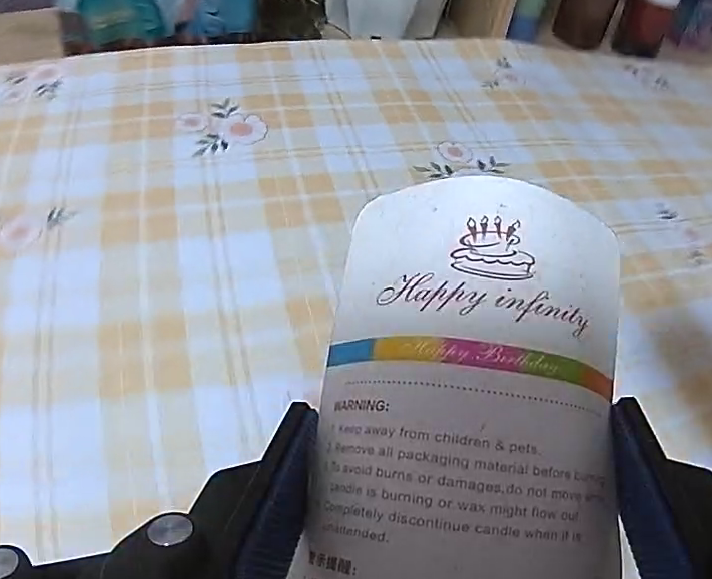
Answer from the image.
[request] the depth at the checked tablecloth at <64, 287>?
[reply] 0.326 metres.
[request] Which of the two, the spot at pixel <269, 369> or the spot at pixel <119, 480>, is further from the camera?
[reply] The spot at pixel <269, 369>.
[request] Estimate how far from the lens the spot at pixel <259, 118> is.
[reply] 0.451 metres.
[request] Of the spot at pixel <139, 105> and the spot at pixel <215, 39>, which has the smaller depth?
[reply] The spot at pixel <139, 105>.
